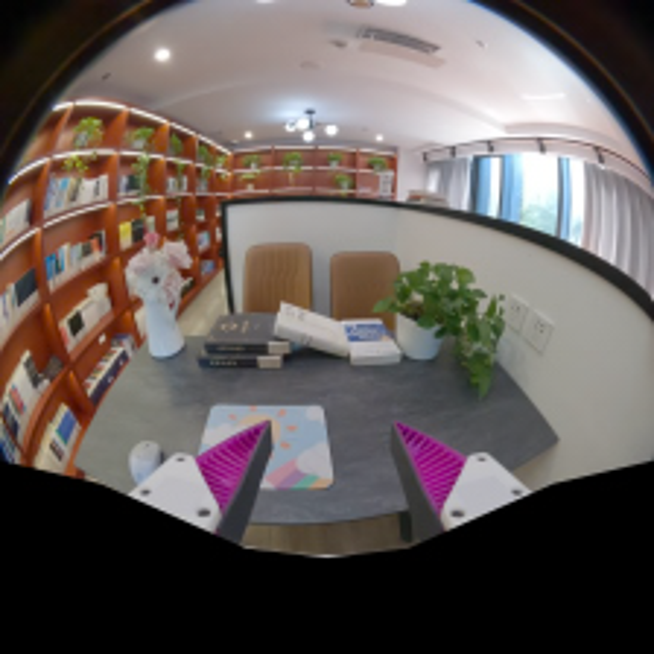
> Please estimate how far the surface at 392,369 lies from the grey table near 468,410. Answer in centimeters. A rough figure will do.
24 centimeters
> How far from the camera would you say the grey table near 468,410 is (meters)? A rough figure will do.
0.53 meters
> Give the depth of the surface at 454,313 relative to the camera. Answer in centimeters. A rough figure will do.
58 centimeters
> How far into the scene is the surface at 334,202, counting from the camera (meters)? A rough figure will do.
1.46 meters
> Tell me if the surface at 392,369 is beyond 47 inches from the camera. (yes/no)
no
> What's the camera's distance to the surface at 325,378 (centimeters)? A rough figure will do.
64 centimeters
